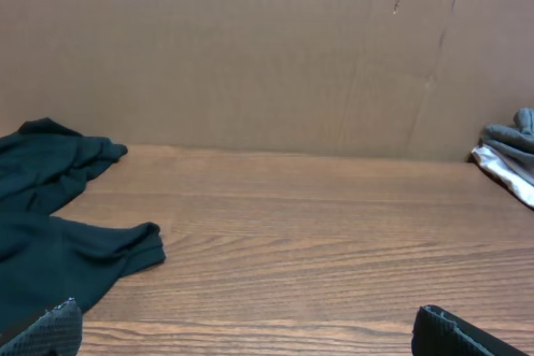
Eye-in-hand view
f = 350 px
(1) What's the depth to the dark fabric at column 1, row 259, in cm?
Solution: Somewhere near 31.5 cm.
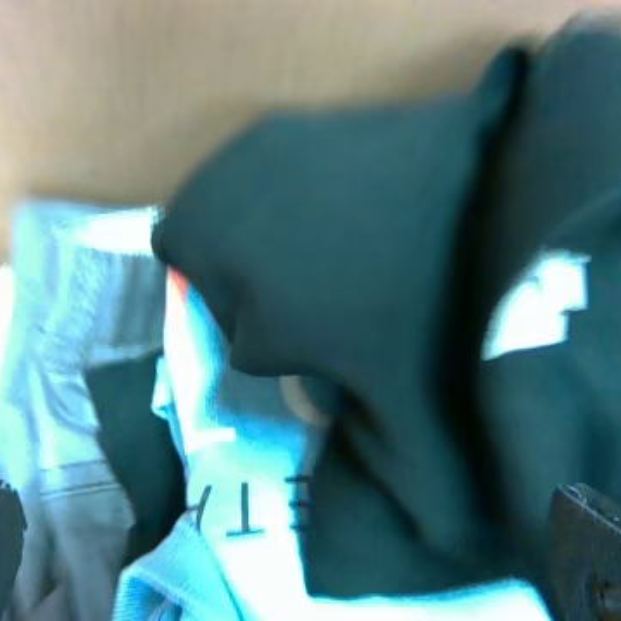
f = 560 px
(2) What's the depth to the dark fabric at column 351, row 233, in cm?
Solution: Somewhere near 13.0 cm.
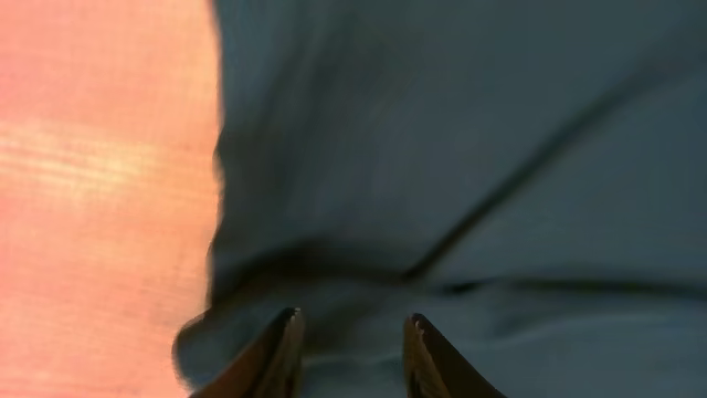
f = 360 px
(3) What's the depth to the dark fabric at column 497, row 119, in cm?
Solution: Somewhere near 18.8 cm.
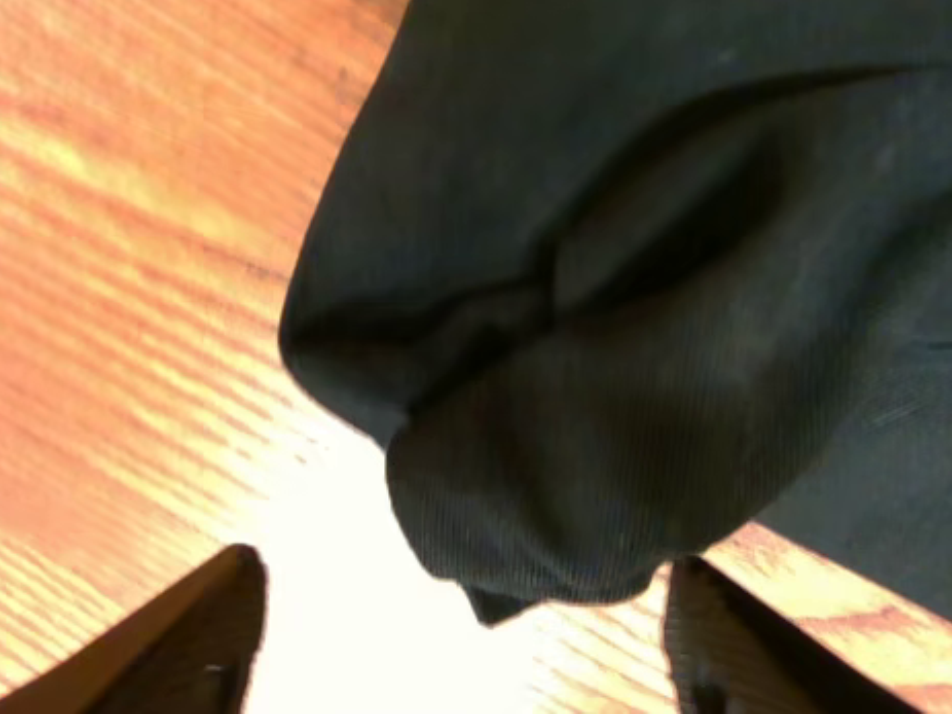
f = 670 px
(4) What's the depth to the black fabric at column 710, row 264, in cm?
Solution: Somewhere near 12.0 cm.
